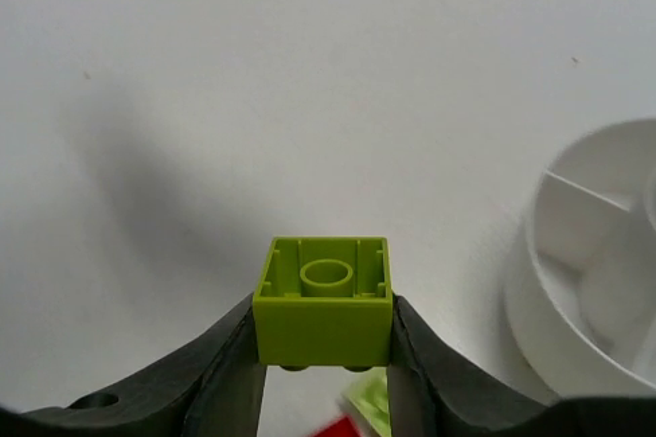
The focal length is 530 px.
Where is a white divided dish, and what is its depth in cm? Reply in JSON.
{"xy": [643, 274], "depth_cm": 22.8}
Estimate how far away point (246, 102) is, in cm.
41.7
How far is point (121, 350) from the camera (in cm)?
32.6
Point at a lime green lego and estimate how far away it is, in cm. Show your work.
Position in the image: (324, 297)
Endpoints: (253, 302), (391, 302)
Apparent size = 391 - 253 = 138 px
Actual size ≈ 3.2 cm
Depth = focal length · actual size / apparent size = 530 · 3.2 / 138 = 12.3 cm
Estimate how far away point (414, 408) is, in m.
0.08
